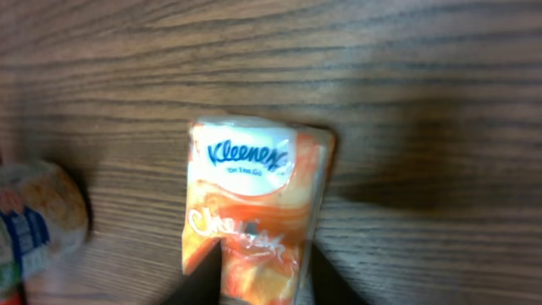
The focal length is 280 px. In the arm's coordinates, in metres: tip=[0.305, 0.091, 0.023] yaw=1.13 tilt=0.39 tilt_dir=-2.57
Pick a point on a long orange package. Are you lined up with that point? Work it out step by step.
Long orange package: pixel (258, 159)
Spot straight below the gripper: (268, 252)
Error right in the picture ≈ -0.004 m
Error up in the picture ≈ 0.032 m
Picture right, in the arm's axes = (cos(yaw), sin(yaw)) = (cos(1.13), sin(1.13)) = (0.427, 0.904)
Picture up, in the arm's axes = (-sin(yaw), cos(yaw)) = (-0.904, 0.427)
Move = error right · picture right + error up · picture up = -0.004 · (0.427, 0.904) + 0.032 · (-0.904, 0.427) = (-0.031, 0.010) m
Target = tip + move = (0.305, 0.091) + (-0.031, 0.010) = (0.274, 0.101) m
Length of the move = √((-0.031)² + 0.010²) = 0.033 m
Lined up (within 0.02 m)? 0.033 ≥ 0.02, so no
